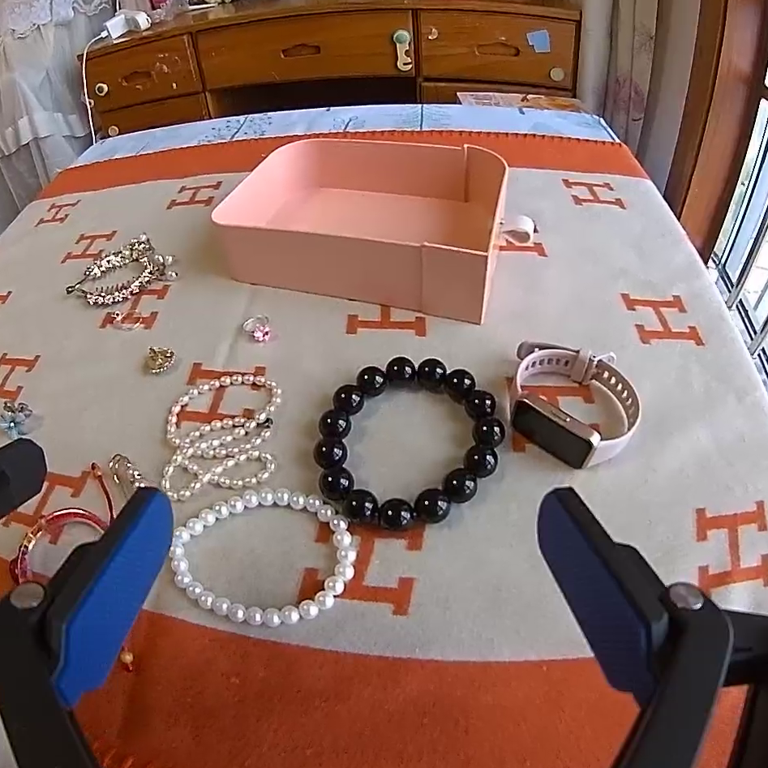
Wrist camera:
Imagine wiping the image blank with a sideways stroke beginning at the right border. Does the smartwatch vanish ahead of the centre point?
yes
Should a rope on the smartwatch be pulled leftwards to centre it in the frame?
yes
